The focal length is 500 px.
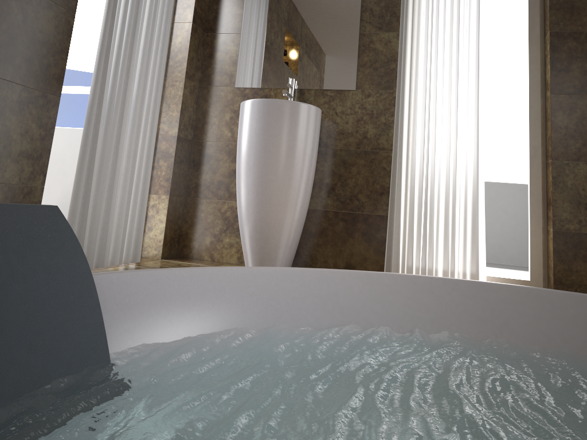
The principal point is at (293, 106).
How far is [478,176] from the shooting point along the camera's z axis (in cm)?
267

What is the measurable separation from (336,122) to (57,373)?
2291 mm

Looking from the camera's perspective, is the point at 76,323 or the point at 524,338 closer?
the point at 76,323

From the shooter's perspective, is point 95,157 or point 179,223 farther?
point 179,223

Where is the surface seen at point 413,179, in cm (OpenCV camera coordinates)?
(65, 40, 270)

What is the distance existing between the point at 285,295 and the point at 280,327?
0.09 metres

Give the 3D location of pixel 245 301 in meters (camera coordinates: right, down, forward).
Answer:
(-0.11, 0.46, 1.16)

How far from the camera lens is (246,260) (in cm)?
258

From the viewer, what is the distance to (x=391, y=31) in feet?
9.72

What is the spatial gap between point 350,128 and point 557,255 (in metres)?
1.24

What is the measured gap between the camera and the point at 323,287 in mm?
1279

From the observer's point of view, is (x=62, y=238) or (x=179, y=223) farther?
(x=179, y=223)

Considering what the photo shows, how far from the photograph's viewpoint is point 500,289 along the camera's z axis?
1330 millimetres

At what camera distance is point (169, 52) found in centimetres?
308

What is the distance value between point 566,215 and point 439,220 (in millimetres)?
628

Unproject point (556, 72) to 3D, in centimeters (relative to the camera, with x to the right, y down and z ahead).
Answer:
(143, -18, 268)

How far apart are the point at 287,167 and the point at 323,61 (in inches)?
31.2

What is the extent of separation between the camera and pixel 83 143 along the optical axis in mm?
2082

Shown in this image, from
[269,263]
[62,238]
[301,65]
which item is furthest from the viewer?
[301,65]

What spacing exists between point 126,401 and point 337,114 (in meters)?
2.34

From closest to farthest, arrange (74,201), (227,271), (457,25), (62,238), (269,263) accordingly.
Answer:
(62,238), (227,271), (74,201), (269,263), (457,25)

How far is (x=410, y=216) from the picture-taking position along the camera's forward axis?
2.66 metres

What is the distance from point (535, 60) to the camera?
2820mm
